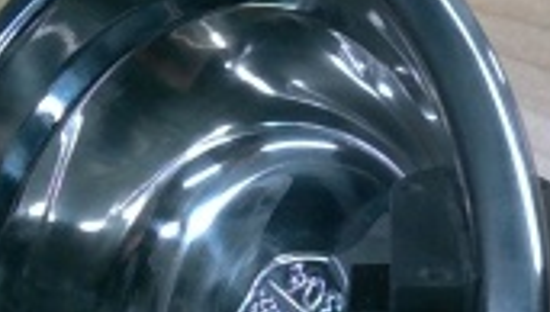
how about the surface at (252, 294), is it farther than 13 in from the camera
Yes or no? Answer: no
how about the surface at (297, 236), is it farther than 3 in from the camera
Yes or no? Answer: yes
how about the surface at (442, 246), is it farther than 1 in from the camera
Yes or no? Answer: yes
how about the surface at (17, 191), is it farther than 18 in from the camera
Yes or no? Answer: no
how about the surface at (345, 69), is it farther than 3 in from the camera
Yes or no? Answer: yes
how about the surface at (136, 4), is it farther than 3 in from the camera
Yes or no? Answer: yes
